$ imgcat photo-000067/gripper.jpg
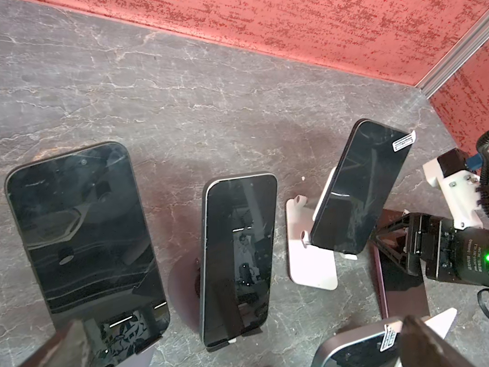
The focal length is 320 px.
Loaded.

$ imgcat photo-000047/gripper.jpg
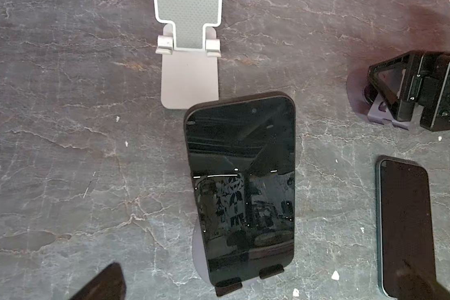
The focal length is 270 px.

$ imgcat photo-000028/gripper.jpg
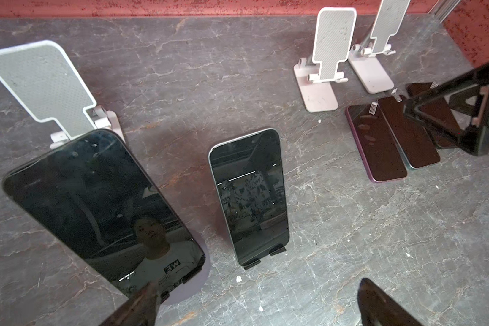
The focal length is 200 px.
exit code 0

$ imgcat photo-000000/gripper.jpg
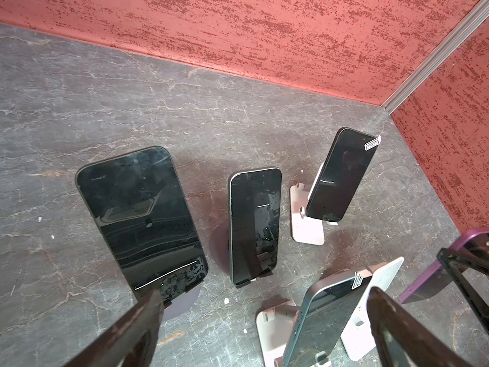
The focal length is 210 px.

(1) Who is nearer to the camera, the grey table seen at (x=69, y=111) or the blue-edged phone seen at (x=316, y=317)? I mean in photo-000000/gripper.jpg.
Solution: The blue-edged phone
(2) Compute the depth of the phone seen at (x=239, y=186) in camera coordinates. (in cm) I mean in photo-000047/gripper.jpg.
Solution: 18.6 cm
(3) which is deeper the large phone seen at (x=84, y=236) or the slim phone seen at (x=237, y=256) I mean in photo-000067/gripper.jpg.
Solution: The slim phone
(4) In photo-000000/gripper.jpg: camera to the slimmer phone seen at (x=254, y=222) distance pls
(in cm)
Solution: 25.7 cm
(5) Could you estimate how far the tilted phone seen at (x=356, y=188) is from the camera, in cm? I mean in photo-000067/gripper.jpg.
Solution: 34.7 cm
